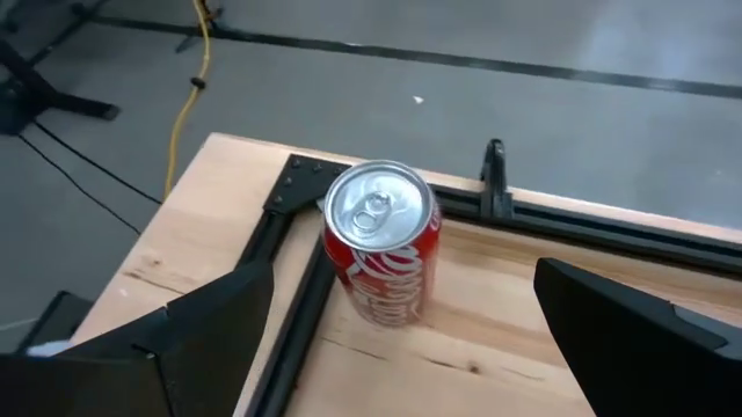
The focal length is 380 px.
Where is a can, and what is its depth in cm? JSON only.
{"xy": [383, 212], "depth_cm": 18.9}
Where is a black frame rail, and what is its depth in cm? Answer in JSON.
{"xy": [488, 209], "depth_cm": 30.1}
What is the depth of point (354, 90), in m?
1.684
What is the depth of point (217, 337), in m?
0.076
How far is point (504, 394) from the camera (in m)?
0.250
